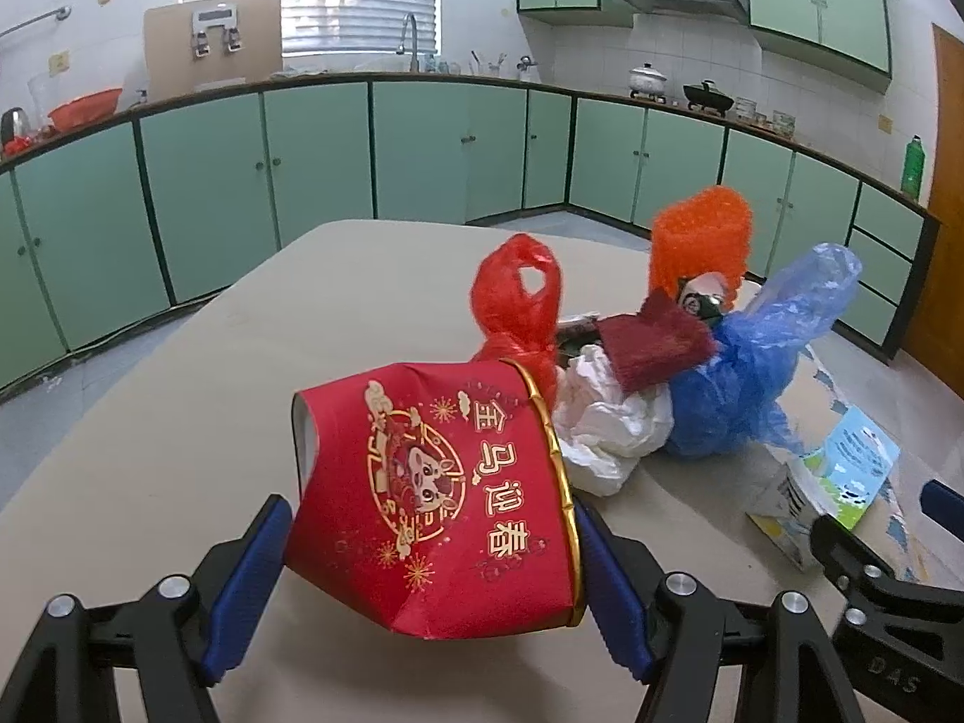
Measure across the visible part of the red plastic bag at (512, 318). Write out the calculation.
Physical span ~ 3.8 cm
Edge pixels: (472, 316), (557, 321)
Span in the image = sqrt((557 - 472)**2 + (321 - 316)**2) = 85 px
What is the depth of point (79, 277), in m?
1.029
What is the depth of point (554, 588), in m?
0.092
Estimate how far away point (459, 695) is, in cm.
11.3
